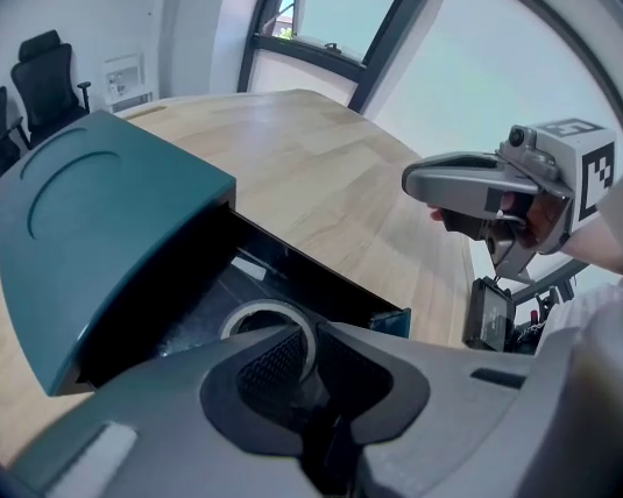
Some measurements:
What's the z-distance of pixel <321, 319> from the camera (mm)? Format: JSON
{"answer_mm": 149}
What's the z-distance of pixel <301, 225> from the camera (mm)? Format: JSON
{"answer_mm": 192}
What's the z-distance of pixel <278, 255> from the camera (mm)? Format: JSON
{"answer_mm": 126}
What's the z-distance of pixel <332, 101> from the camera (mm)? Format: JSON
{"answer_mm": 584}
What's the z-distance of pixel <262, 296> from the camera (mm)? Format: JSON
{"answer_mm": 138}
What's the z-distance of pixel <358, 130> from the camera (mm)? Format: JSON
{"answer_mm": 451}
